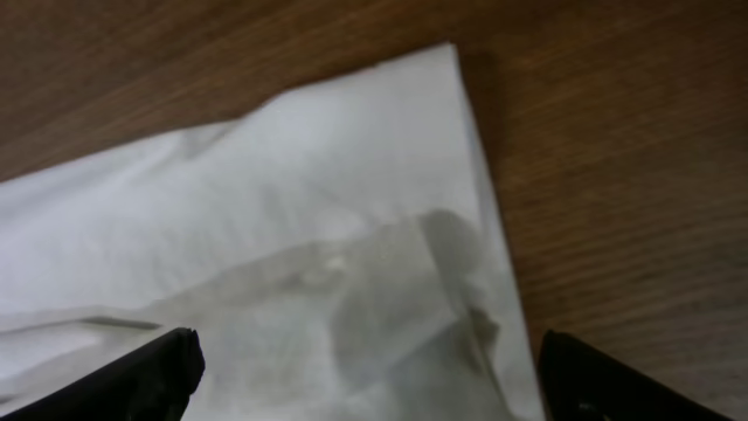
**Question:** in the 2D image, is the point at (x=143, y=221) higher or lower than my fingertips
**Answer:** higher

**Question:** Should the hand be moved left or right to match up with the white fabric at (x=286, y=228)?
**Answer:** left

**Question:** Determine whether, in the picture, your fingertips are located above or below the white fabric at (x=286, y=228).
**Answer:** below

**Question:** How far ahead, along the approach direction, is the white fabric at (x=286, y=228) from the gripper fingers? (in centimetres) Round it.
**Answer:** roughly 6 centimetres

